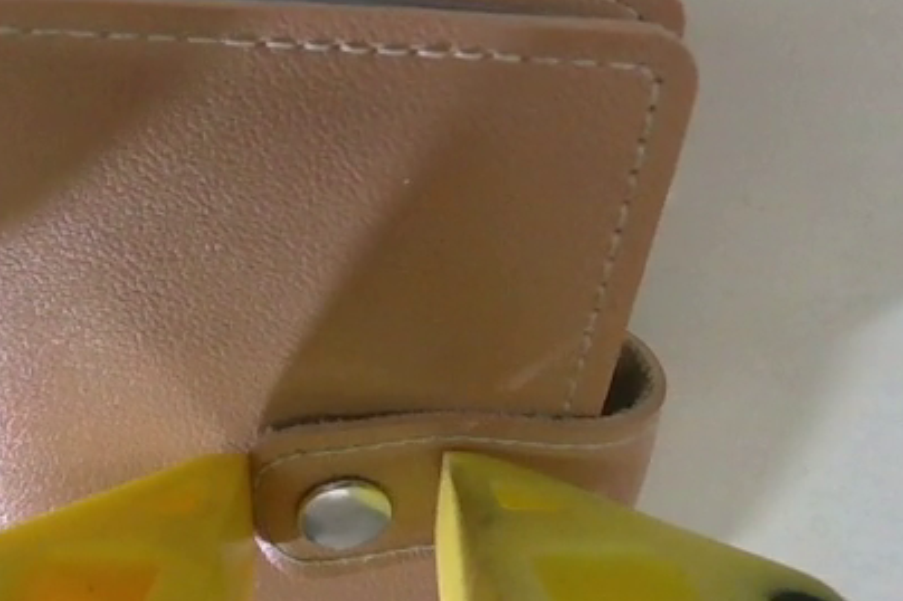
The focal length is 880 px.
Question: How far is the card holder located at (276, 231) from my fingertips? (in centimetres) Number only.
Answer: 3.5

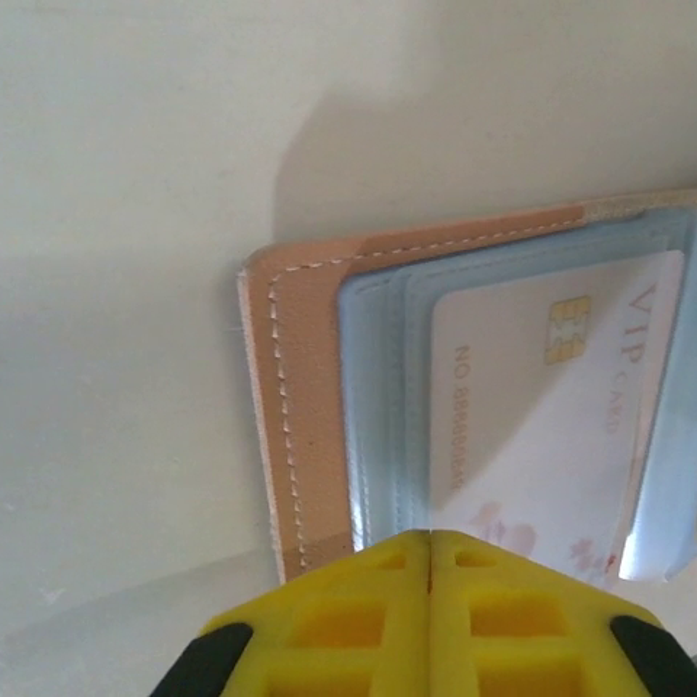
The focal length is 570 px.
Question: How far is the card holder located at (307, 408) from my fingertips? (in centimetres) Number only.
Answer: 3.4

